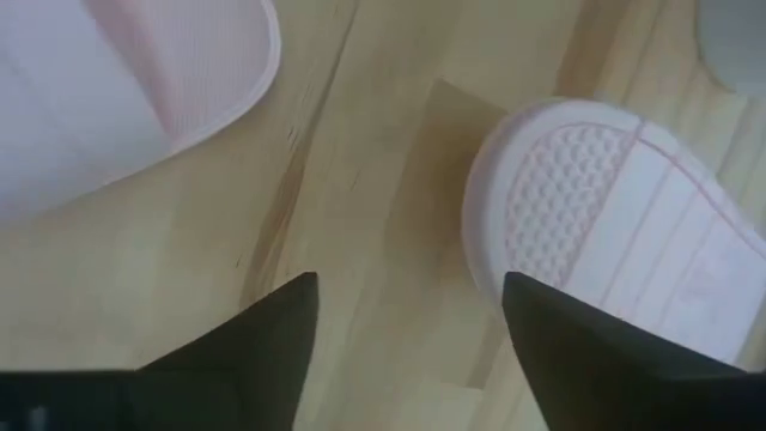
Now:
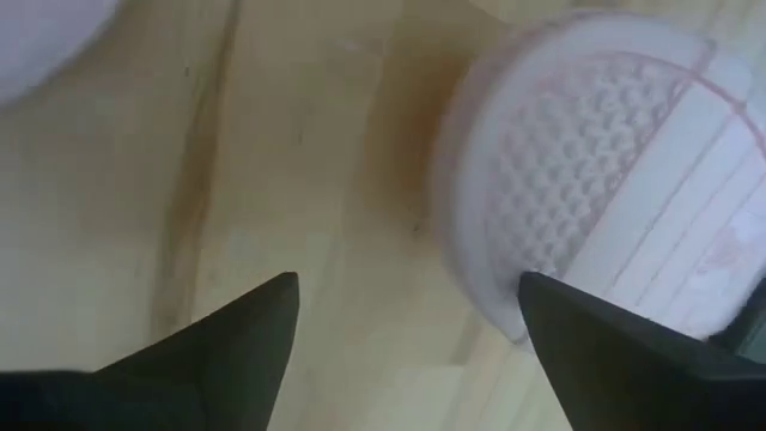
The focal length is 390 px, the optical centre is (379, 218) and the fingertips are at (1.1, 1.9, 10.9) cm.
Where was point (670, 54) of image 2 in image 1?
[616, 123]
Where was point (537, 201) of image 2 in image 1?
[541, 223]
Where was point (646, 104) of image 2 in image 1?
[608, 155]
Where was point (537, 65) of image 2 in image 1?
[532, 130]
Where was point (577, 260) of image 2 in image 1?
[574, 271]
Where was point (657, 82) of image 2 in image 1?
[612, 140]
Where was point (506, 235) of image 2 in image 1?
[522, 247]
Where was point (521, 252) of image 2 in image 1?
[533, 262]
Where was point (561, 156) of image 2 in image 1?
[555, 189]
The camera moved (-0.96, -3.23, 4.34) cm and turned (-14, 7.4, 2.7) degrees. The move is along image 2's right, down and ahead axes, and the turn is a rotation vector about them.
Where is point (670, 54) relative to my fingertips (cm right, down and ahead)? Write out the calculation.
In image 1: (616, 123)
Lens distortion: small
Without the rotation = (616, 123) rotated by (14, -7.4, -2.7) degrees = (563, 14)
Parallax in x = 563 - 670 = -107 px
Pixels from centre = 563 - 379 = 184 px
Depth = (focal length * move right - pixels from centre * move ahead) / parallax = (390 * (-0.96) - 184 * 4.34) / (-107) = (-374.4 - 798.56) / (-107) = -1172.96 / (-107) = 11.0 cm
Right of the camera ≈ 8.4 cm
Down from the camera ≈ -4.7 cm
From the fingertips = (right, down, depth) - fingertips = (8.4, -4.7, 11.0) - (1.1, 1.9, 10.9) = (7.3, -6.6, 0.1) cm
If I closed now, would that point be between the fingertips? no
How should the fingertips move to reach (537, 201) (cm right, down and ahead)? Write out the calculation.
In image 1: (541, 223)
Lens distortion: small
Without the rotation = (541, 223) rotated by (14, -7.4, -2.7) degrees = (486, 121)
Parallax in y = 121 - 201 = -80 px
Pixels from centre = 121 - 218 = -97 px
Depth = (focal length * move down - pixels from centre * move ahead) / parallax = (390 * (-3.23) - (-97) * 4.34) / (-80) = (-1259.7 - (-420.98)) / (-80) = -838.72 / (-80) = 10.5 cm
Right of the camera = (x - centre x) * depth / focal length = (537 - 379) * 10.5 / 390 = 4.3 cm
Down from the camera = (y - centre y) * depth / focal length = (201 - 218) * 10.5 / 390 = -0.5 cm
From the fingertips = (right, down, depth) - fingertips = (4.3, -0.5, 10.5) - (1.1, 1.9, 10.9) = (3.2, -2.4, -0.4) cm
If I closed now, would that point be between the fingertips? no
